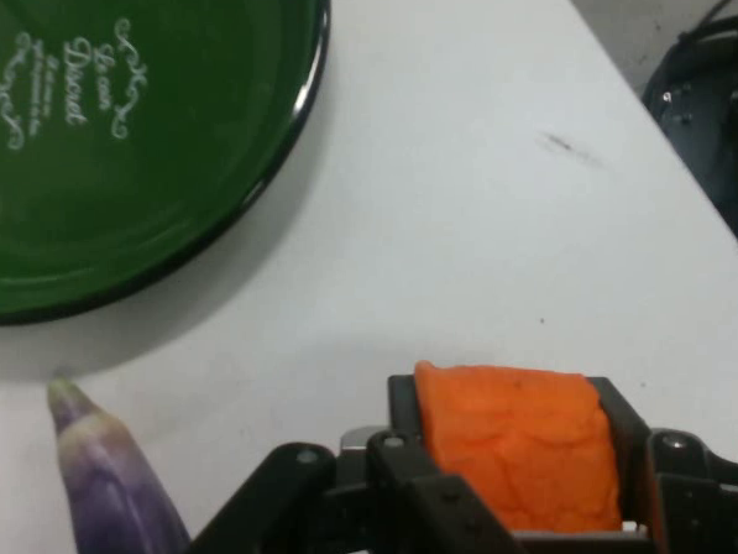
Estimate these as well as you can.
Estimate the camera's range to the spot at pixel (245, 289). 10.8 inches
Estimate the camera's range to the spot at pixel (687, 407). 9.7 inches
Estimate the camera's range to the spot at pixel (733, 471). 5.5 inches
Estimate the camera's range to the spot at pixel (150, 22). 11.9 inches
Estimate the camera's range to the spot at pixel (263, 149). 10.2 inches
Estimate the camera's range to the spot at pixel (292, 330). 10.6 inches
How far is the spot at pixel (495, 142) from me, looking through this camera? 11.0 inches
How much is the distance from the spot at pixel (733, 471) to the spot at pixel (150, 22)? 10.4 inches
